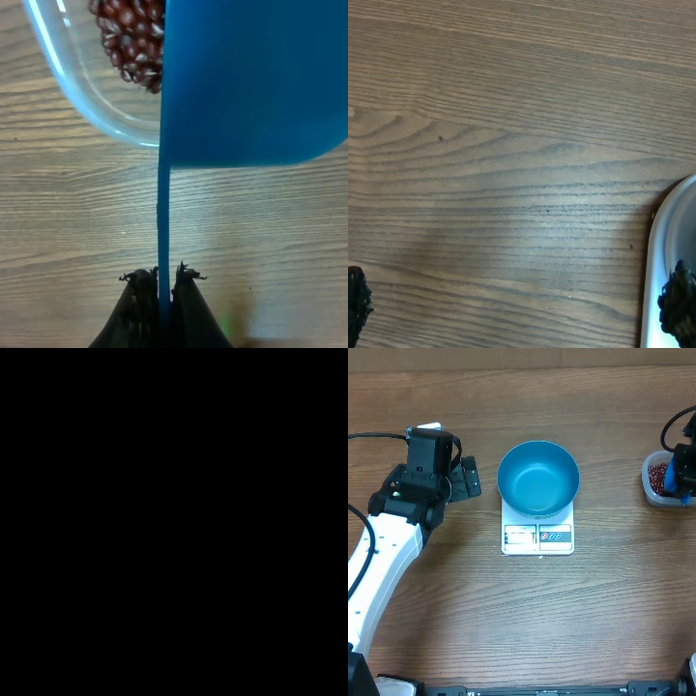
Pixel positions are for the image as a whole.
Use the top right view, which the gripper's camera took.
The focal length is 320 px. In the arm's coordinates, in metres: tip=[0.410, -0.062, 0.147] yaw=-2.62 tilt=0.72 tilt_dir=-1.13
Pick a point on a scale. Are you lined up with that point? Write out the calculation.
Scale: pixel (687, 241)
Where the gripper would land if lowered vertically: (507, 270)
Gap right in the image ~ 0.111 m
Gap up in the image ~ 0.020 m
Image right, in the arm's axes = (cos(yaw), sin(yaw)) = (cos(-2.62), sin(-2.62)) = (-0.867, -0.498)
Image up, in the arm's axes = (-sin(yaw), cos(yaw)) = (0.498, -0.867)
Move = gap right * image right + gap up * image up = 0.111 * (-0.867, -0.498) + 0.020 * (0.498, -0.867) = (-0.086, -0.073) m
Target = tip + move = (0.410, -0.062) + (-0.086, -0.073) = (0.324, -0.135) m
Distance to move = sqrt((-0.086)**2 + (-0.073)**2) = 0.113 m
Lined up (within 0.02 m)? 0.113 >= 0.02, so no
